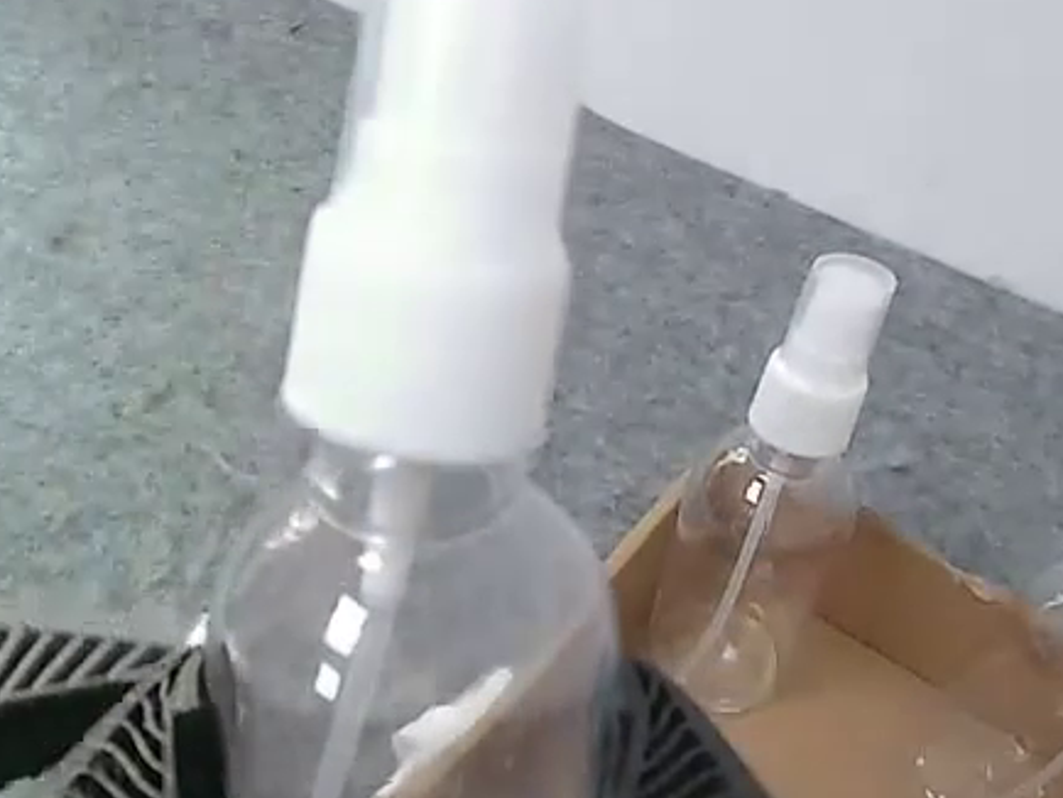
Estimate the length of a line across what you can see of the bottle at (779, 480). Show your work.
Real span ≈ 4.1 cm
Edge pixels: (719, 451), (853, 517)
Span in the image = sqrt((853 - 719)^2 + (517 - 451)^2) = 149 px
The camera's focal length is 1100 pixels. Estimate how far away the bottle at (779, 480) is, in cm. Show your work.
Depth = focal length * real span / span in the image = 1100 * 4.1 / 149 = 30.3 cm
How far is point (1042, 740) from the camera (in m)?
0.33
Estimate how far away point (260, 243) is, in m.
0.51
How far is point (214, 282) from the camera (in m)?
0.49
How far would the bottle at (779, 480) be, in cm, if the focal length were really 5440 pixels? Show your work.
Depth = focal length * real span / span in the image = 5440 * 4.1 / 149 = 149.7 cm
